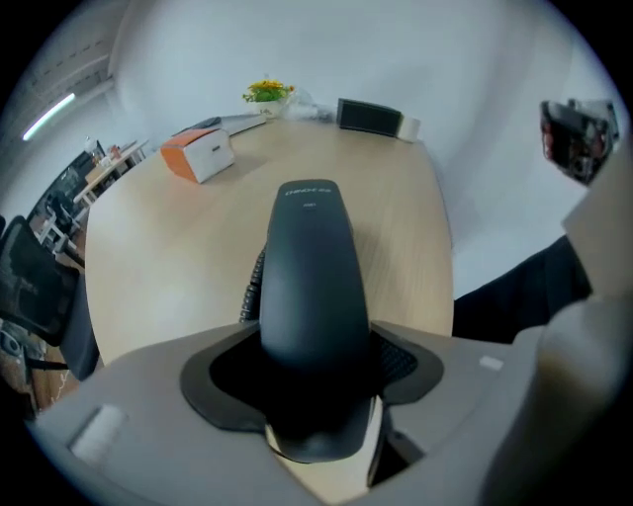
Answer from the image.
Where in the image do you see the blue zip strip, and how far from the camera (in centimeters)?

blue zip strip not visible

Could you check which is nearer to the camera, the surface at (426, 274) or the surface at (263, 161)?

the surface at (426, 274)

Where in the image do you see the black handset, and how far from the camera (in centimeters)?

(308, 265), 9.6 centimetres

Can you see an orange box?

yes

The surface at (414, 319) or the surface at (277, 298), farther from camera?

the surface at (414, 319)

